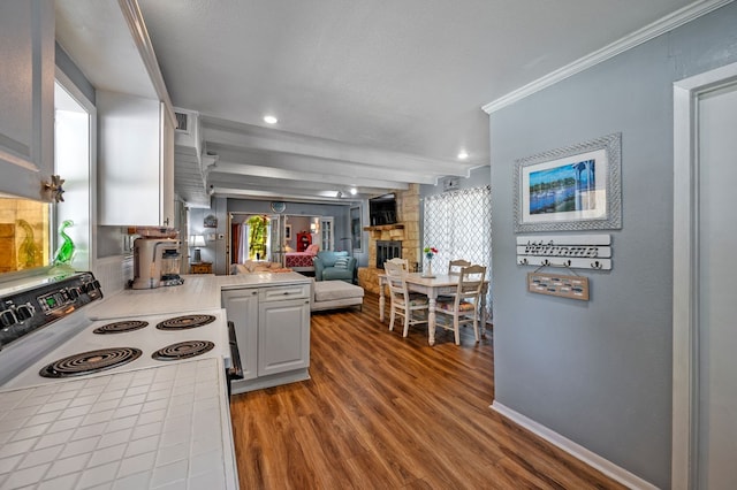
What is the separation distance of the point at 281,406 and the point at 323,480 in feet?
2.59

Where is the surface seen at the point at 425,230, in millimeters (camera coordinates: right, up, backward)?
(1077, 272, -5660)

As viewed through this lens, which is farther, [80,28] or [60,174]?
[60,174]

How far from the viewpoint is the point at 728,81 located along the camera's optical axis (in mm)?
1232

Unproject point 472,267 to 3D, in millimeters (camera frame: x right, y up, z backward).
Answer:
(1195, -257, -3434)

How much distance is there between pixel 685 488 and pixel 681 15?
82.2 inches

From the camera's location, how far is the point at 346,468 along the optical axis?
1.62 meters

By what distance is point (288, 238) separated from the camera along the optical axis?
1039cm

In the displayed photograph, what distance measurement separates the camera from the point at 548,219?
1841 millimetres

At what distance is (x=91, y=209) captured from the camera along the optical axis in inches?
62.2

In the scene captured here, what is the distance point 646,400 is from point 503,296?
88 cm

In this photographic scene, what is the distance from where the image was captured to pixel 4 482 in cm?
47

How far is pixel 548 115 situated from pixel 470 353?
2.41 meters

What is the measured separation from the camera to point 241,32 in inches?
57.8

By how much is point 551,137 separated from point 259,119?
85.4 inches

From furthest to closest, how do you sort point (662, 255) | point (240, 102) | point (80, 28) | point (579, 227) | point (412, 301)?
point (412, 301) > point (240, 102) > point (579, 227) > point (662, 255) > point (80, 28)

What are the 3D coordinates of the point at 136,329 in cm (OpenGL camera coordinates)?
(-99, -36, -128)

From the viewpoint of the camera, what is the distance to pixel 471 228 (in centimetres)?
471

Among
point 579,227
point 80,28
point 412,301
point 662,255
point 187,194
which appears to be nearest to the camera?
point 80,28

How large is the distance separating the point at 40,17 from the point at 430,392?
9.01ft

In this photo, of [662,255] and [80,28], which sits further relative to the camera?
[662,255]

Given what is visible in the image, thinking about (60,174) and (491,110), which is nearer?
(60,174)

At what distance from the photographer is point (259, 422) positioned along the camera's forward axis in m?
2.02
